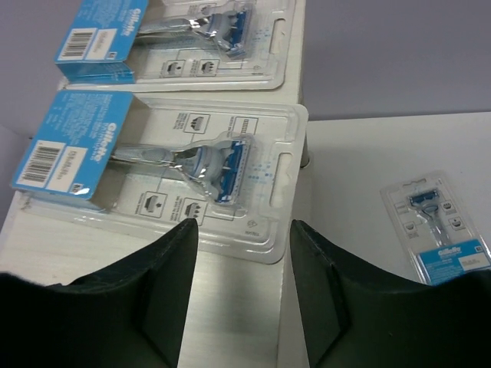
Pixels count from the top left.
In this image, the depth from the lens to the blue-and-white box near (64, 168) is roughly 193 millimetres.
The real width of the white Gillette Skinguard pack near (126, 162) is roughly 96 millimetres.
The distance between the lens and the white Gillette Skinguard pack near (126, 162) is 193 millimetres.
